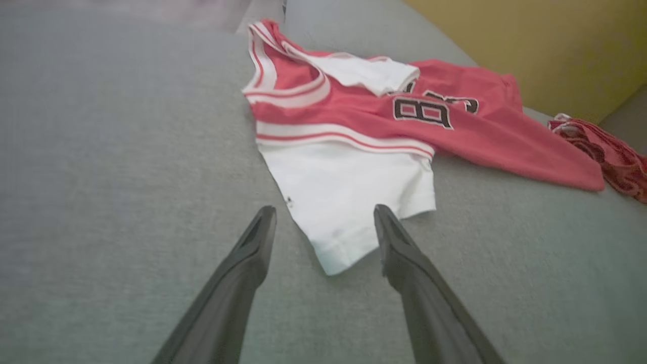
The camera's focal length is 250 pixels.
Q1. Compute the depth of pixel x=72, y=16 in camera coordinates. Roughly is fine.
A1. about 271 mm

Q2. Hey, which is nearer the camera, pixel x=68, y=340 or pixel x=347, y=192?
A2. pixel x=68, y=340

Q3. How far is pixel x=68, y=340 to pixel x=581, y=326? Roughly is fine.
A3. about 317 mm

